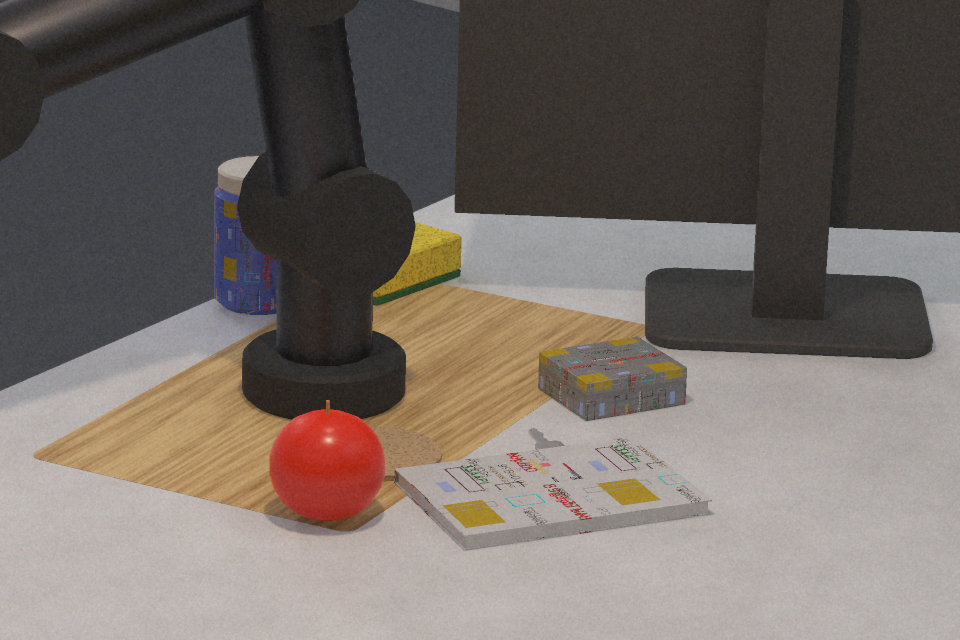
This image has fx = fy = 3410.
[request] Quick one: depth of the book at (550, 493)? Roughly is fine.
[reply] 229 centimetres.
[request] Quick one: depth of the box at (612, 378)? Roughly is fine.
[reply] 245 centimetres.
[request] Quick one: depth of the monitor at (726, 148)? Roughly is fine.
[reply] 263 centimetres.
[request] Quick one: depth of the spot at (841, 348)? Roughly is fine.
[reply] 259 centimetres.
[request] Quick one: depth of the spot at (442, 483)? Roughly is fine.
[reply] 231 centimetres.
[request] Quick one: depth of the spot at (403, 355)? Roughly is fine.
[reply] 248 centimetres.
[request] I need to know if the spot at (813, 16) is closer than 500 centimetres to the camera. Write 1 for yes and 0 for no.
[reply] 1
